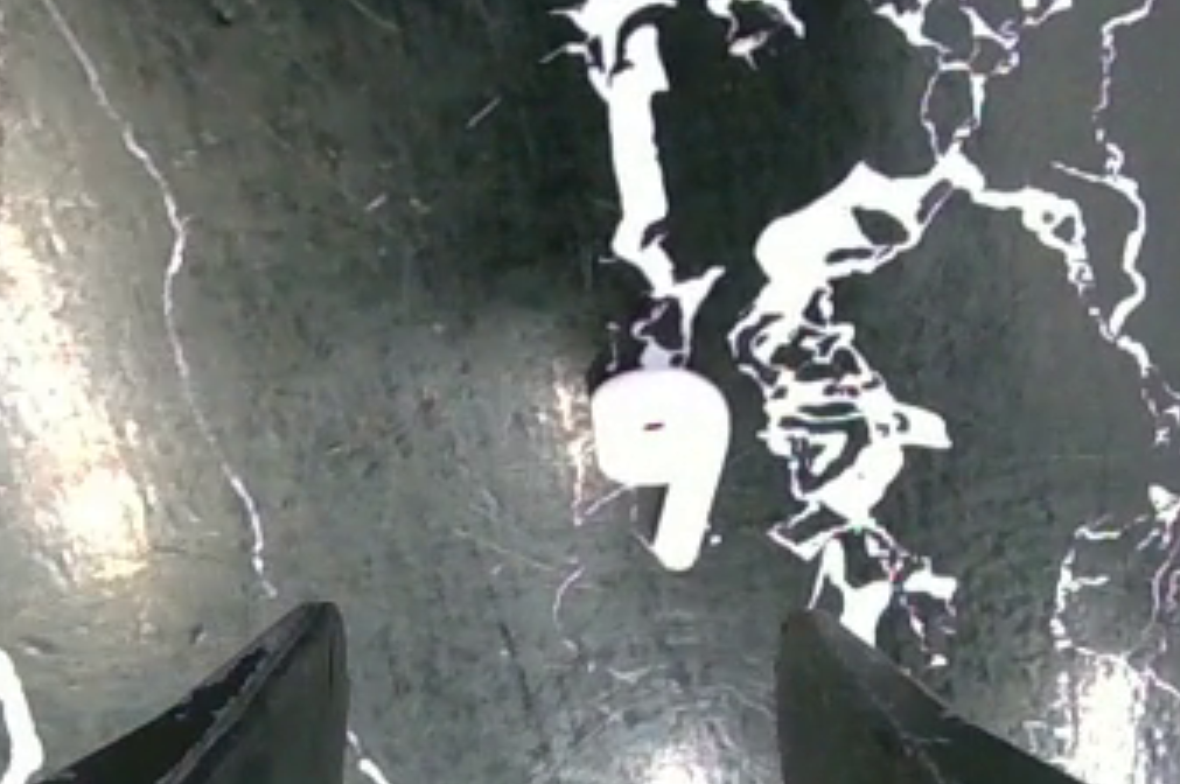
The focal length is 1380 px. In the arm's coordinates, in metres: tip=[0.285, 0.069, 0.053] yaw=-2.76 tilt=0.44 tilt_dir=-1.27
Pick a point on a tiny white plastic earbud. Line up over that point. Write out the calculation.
Tiny white plastic earbud: pixel (660, 421)
Spot straight below the gripper: (542, 459)
Gap right in the picture ≈ 0.016 m
Gap up in the picture ≈ 0.007 m
Picture right, in the arm's axes = (cos(yaw), sin(yaw)) = (cos(-2.76), sin(-2.76)) = (-0.928, -0.372)
Picture up, in the arm's axes = (-sin(yaw), cos(yaw)) = (0.372, -0.928)
Move = gap right × picture right + gap up × picture up = 0.016 × (-0.928, -0.372) + 0.007 × (0.372, -0.928) = (-0.012, -0.012) m
New position = tip + move = (0.285, 0.069) + (-0.012, -0.012) = (0.273, 0.057) m
Length of the move = √((-0.012)² + (-0.012)²) = 0.017 m
Lined up before the move (within 0.02 m)? 0.017 < 0.02, so yes
